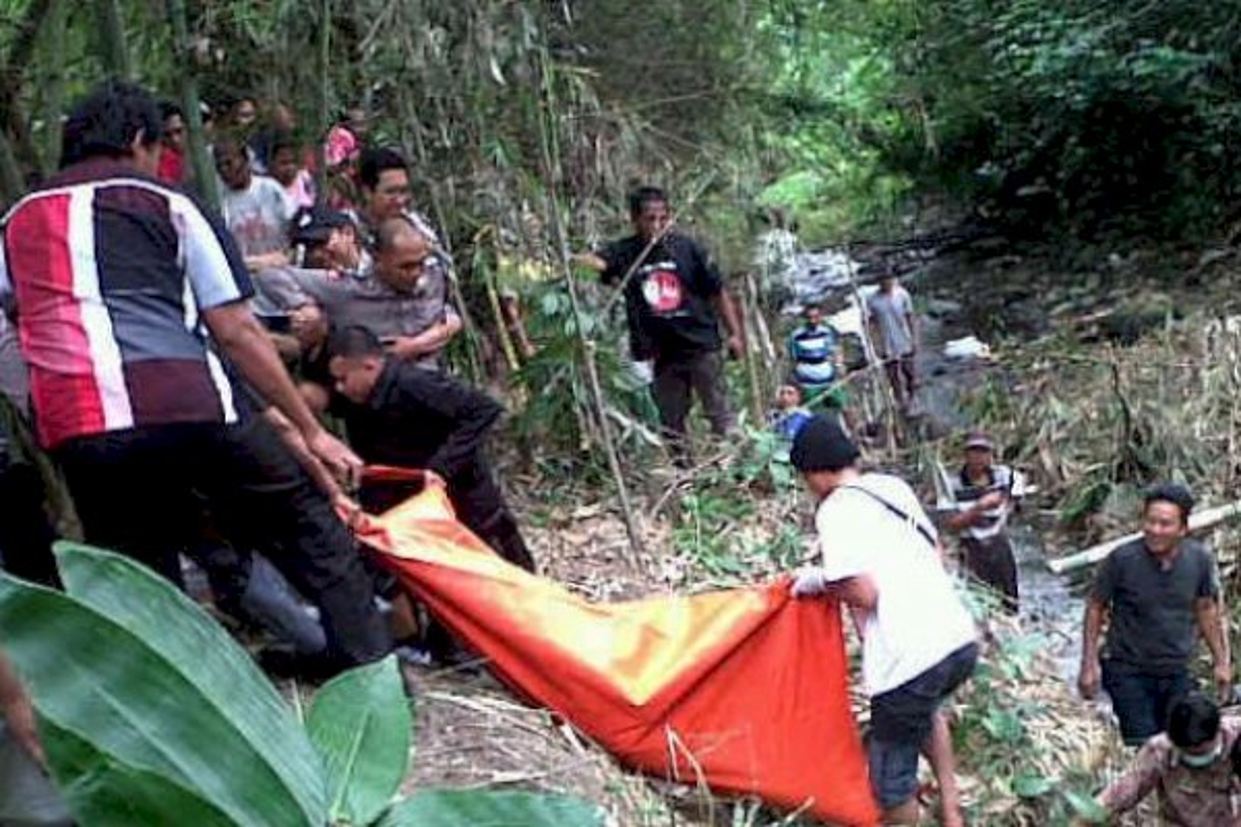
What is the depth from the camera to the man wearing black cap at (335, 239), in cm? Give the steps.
Edges: (291, 241), (363, 241)
Actual size across the view ≈ 22.8 cm
Apparent size = 363 - 291 = 72 px
Focal length ≈ 1900 px
Distance = focal length · actual size / apparent size = 1900 · 22.8 / 72 = 601.7 cm
